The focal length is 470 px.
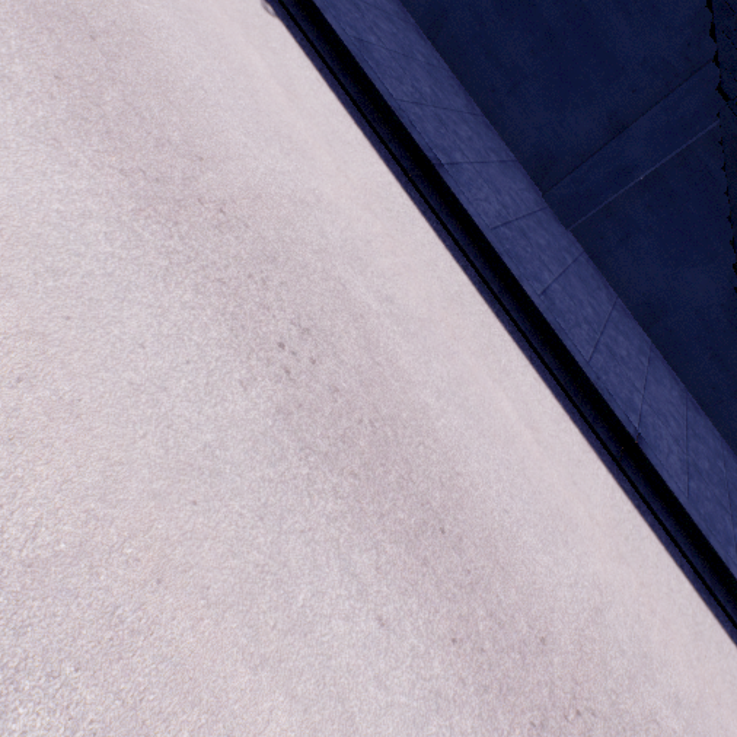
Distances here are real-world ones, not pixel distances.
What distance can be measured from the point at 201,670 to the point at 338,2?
9038 millimetres

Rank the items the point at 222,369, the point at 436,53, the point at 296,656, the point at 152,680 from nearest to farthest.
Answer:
the point at 152,680 < the point at 296,656 < the point at 222,369 < the point at 436,53

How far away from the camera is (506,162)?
30.5ft

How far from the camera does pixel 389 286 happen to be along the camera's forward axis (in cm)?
495

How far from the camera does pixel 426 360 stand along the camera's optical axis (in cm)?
474

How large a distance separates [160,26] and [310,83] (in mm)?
1991

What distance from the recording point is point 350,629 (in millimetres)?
2966

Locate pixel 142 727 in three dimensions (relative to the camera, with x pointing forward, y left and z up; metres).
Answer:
(2.19, 0.97, -1.54)

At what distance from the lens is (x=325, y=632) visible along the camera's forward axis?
2.86 m

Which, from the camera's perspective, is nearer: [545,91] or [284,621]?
[284,621]

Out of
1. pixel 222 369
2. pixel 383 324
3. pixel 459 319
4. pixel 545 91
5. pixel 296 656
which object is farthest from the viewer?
pixel 545 91

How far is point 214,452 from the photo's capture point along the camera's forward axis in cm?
293

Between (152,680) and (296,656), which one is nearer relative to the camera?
(152,680)

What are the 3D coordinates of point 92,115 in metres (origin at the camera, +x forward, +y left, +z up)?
(3.50, 2.06, 1.91)

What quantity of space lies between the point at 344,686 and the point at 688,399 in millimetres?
9734

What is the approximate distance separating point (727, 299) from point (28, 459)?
11.1 m

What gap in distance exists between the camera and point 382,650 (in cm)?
303

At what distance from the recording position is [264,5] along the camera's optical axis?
20.3ft

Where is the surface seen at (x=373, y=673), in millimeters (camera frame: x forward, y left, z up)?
(2933, -41, -1819)

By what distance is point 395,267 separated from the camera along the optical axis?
17.0 feet

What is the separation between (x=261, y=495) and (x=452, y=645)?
1.74m

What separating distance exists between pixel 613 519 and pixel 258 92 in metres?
6.52

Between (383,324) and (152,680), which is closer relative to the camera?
(152,680)
